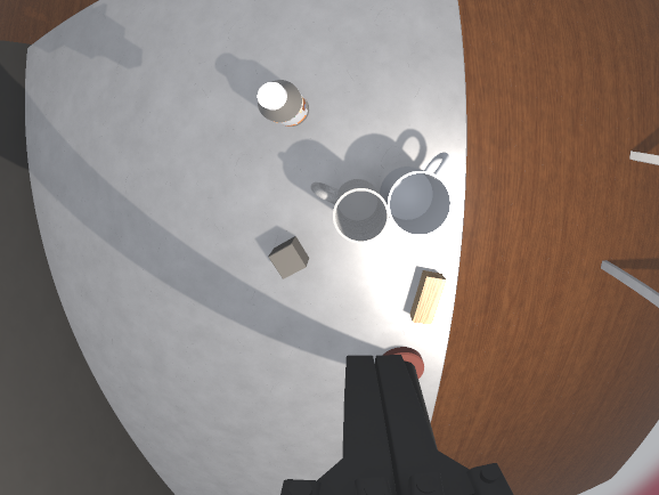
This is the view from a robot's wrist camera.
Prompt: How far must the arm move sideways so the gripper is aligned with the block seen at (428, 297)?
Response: 14.0 centimeters right

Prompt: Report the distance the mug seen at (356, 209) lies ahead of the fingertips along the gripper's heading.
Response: roughly 37.0 centimeters

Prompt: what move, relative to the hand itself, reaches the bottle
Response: 6.5 centimeters left / 12.5 centimeters up / 25.5 centimeters forward

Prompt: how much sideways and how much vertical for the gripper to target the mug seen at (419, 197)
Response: 11.7 centimeters right / 0.4 centimeters up

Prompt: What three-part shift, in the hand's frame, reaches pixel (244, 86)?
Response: 14.3 centimeters left / 17.7 centimeters up / 38.1 centimeters forward

